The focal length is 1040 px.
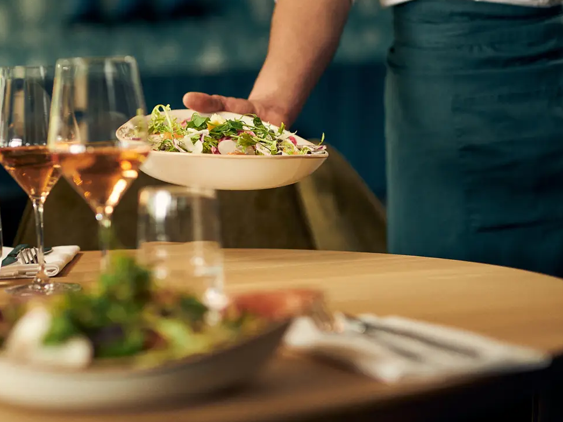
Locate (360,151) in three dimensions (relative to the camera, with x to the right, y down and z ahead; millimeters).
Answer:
(453, -345, 6060)

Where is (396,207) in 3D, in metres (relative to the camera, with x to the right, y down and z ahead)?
(0.20, -0.01, 1.84)

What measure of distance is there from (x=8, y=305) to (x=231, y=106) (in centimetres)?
60

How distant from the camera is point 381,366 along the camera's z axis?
70 centimetres

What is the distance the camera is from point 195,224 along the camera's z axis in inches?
32.4

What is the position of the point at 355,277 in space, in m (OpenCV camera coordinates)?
(0.08, 0.07, 1.17)

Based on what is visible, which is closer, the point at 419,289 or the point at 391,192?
the point at 419,289

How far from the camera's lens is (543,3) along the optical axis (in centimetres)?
172

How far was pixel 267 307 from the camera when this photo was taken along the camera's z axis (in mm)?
755

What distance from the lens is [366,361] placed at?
2.34 ft

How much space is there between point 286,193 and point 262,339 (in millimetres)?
1237

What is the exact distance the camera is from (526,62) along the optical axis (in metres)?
1.71

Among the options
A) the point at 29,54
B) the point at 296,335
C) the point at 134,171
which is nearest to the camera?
the point at 296,335

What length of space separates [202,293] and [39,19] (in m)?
7.45

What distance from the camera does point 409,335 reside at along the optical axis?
0.80 metres

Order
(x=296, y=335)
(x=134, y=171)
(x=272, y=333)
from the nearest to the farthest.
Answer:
(x=272, y=333) → (x=296, y=335) → (x=134, y=171)

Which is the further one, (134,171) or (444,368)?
(134,171)

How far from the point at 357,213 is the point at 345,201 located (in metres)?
0.04

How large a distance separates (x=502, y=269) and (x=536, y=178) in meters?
0.53

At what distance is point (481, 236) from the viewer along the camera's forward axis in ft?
5.66

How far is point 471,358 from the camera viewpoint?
0.72 m

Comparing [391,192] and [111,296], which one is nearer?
[111,296]

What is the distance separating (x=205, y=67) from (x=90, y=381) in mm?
6605
